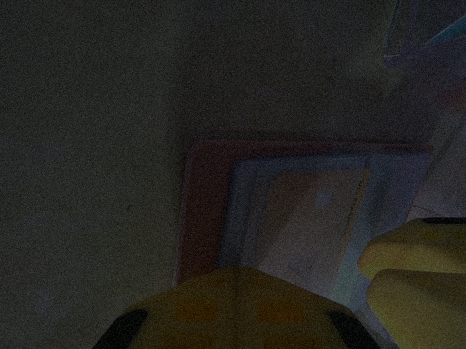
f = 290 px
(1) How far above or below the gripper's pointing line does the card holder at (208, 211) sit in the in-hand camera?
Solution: up by 23 mm
